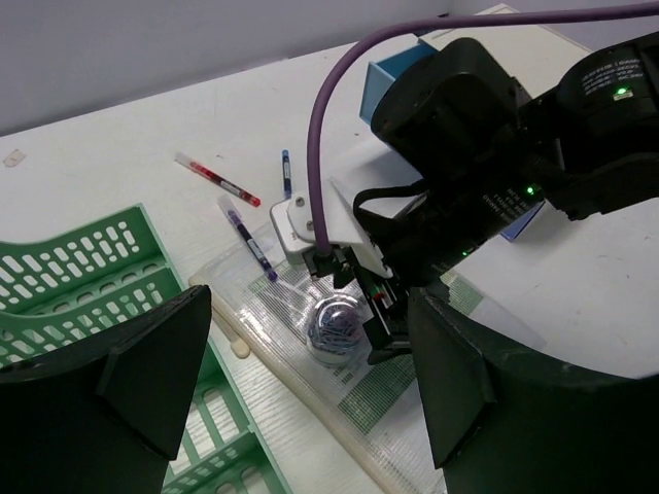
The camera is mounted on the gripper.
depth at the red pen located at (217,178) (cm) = 53
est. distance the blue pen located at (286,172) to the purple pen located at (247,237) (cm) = 12
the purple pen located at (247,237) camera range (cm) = 48
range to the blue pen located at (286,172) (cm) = 54
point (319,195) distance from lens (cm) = 23
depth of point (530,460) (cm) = 6
